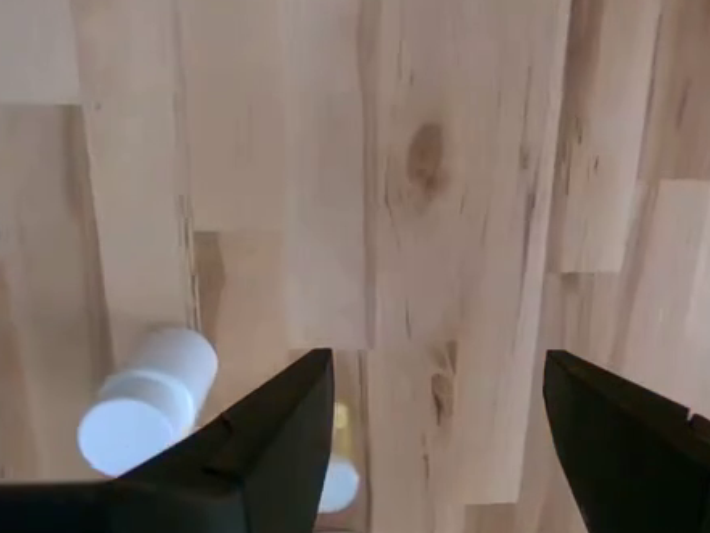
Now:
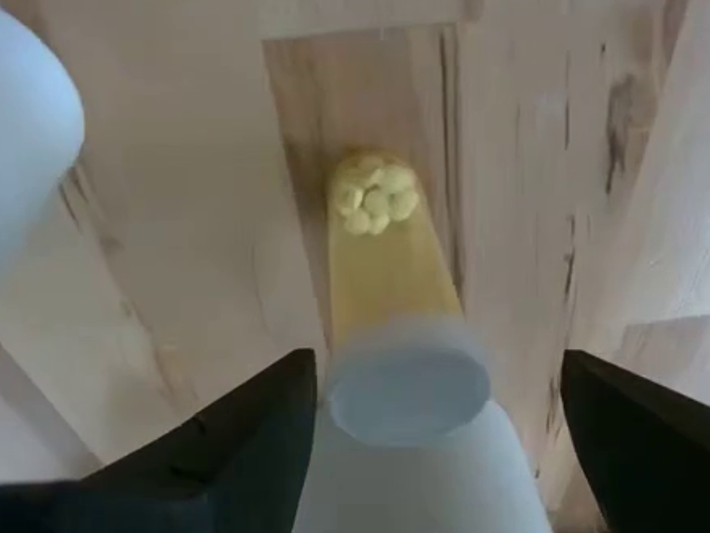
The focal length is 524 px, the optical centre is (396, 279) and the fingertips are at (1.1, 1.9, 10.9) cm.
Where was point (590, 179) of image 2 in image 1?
[428, 417]
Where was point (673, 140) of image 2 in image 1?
[465, 402]
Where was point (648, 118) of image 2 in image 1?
[450, 392]
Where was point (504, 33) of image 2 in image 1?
[384, 354]
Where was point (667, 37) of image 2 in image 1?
[451, 359]
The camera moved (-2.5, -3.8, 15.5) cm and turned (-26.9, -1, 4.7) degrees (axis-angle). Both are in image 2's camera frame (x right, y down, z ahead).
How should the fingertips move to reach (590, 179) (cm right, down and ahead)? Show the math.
Same point in image 1: (428, 417)
Lens distortion: small
Corrected for the turn = (428, 417) rotated by (26.9, 1, -4.7) degrees = (438, 163)
Parallax in x = 438 - 590 = -152 px
Pixels from centre = 438 - 396 = 42 px
Depth = (focal length * move right - pixels from centre * move ahead) / parallax = (524 * (-2.5) - 42 * 15.5) / (-152) = (-1310 - 651) / (-152) = -1961 / (-152) = 12.9 cm
Right of the camera = (x - centre x) * depth / focal length = (590 - 396) * 12.9 / 524 = 4.8 cm
Down from the camera = (y - centre y) * depth / focal length = (179 - 279) * 12.9 / 524 = -2.5 cm
Offset = (right, down, depth) - fingertips = (4.8, -2.5, 12.9) - (1.1, 1.9, 10.9) = (3.7, -4.4, 2.0) cm
If I closed now, would that point be between the fingertips? no
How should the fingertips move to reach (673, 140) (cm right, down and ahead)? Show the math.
Same point in image 1: (465, 402)
Lens distortion: small
Corrected for the turn = (465, 402) rotated by (26.9, 1, -4.7) degrees = (474, 145)
Parallax in x = 474 - 673 = -199 px
Pixels from centre = 474 - 396 = 78 px
Depth = (focal length * move right - pixels from centre * move ahead) / parallax = (524 * (-2.5) - 78 * 15.5) / (-199) = (-1310 - 1209) / (-199) = -2519 / (-199) = 12.7 cm
Right of the camera = (x - centre x) * depth / focal length = (673 - 396) * 12.7 / 524 = 6.7 cm
Down from the camera = (y - centre y) * depth / focal length = (140 - 279) * 12.7 / 524 = -3.4 cm
Offset = (right, down, depth) - fingertips = (6.7, -3.4, 12.7) - (1.1, 1.9, 10.9) = (5.6, -5.3, 1.8) cm
If I closed now, would that point be between the fingertips? no
